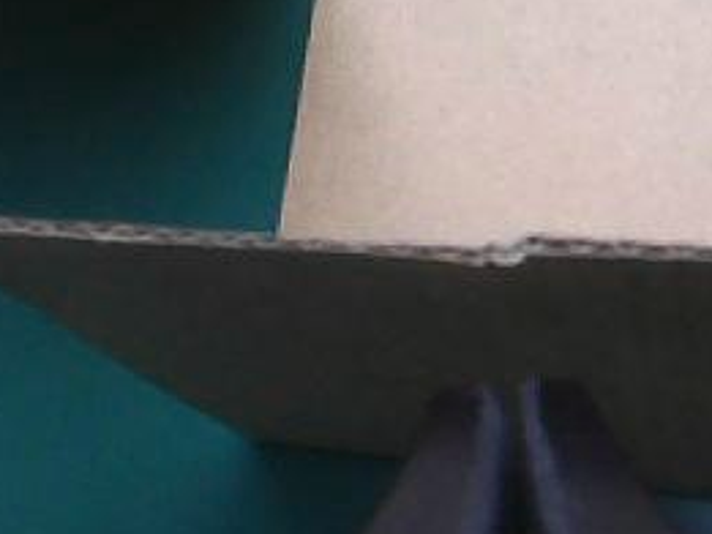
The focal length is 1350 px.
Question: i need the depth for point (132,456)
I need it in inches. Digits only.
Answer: 9.2

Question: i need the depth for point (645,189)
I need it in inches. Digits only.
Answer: 8.7

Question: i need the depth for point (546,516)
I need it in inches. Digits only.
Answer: 3.7

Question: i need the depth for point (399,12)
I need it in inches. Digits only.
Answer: 9.3

